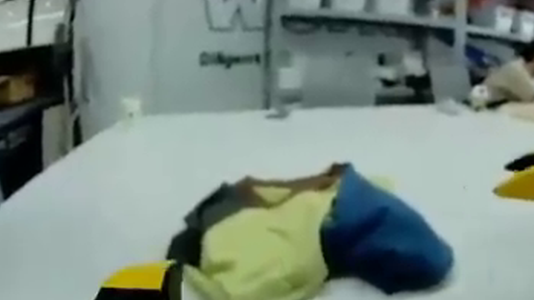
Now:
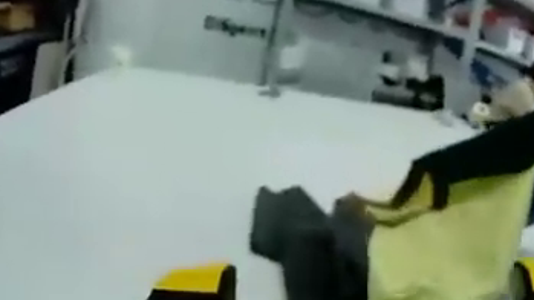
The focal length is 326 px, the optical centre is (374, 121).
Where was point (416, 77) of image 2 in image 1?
[414, 73]
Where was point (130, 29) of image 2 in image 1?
[130, 80]
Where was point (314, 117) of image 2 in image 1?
[324, 129]
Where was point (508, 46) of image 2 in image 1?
[497, 25]
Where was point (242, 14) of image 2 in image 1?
[234, 45]
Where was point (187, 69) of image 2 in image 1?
[191, 108]
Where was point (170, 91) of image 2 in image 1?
[185, 130]
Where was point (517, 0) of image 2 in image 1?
out of view
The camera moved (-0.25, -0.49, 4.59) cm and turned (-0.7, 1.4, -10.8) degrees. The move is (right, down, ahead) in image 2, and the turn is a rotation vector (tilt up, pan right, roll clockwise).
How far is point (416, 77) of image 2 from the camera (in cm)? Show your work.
In image 1: (414, 73)
Lens distortion: small
Without the rotation = (414, 73) rotated by (0.7, -1.4, 10.8) degrees = (415, 77)
Shift in x = 415 - 416 = -1 px, too small to triangulate
Depth ≈ 270.4 cm
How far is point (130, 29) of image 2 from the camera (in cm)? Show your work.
In image 1: (130, 80)
Lens distortion: too large to triangulate
Depth ≈ 186.0 cm
